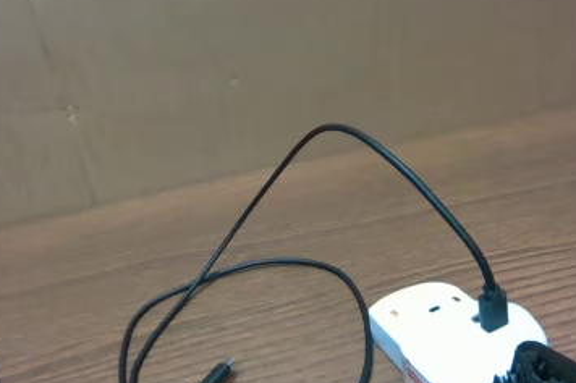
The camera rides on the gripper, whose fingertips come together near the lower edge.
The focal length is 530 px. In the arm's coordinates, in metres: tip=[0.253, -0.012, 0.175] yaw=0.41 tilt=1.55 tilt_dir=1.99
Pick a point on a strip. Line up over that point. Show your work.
Strip: pixel (439, 338)
Spot straight below the gripper: below the picture
Error right in the picture ~ 0.068 m
Error up in the picture ~ 0.138 m
Picture right, in the arm's axes = (cos(yaw), sin(yaw)) = (cos(0.41), sin(0.41)) = (0.917, 0.399)
Picture up, in the arm's axes = (-sin(yaw), cos(yaw)) = (-0.399, 0.917)
Move = error right * picture right + error up * picture up = 0.068 * (0.917, 0.399) + 0.138 * (-0.399, 0.917) = (0.007, 0.154) m
New position = tip + move = (0.253, -0.012) + (0.007, 0.154) = (0.260, 0.142) m
Length of the move = sqrt(0.007**2 + 0.154**2) = 0.154 m
Lined up already (within 0.02 m)? 0.154 >= 0.02, so no
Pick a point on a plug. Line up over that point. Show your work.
Plug: pixel (492, 309)
Spot straight below the gripper: below the picture
Error right in the picture ~ 0.093 m
Error up in the picture ~ 0.133 m
Picture right, in the arm's axes = (cos(yaw), sin(yaw)) = (cos(0.41), sin(0.41)) = (0.917, 0.399)
Picture up, in the arm's axes = (-sin(yaw), cos(yaw)) = (-0.399, 0.917)
Move = error right * picture right + error up * picture up = 0.093 * (0.917, 0.399) + 0.133 * (-0.399, 0.917) = (0.032, 0.159) m
New position = tip + move = (0.253, -0.012) + (0.032, 0.159) = (0.285, 0.147) m
Length of the move = sqrt(0.032**2 + 0.159**2) = 0.162 m
Lined up already (within 0.02 m)? 0.162 >= 0.02, so no
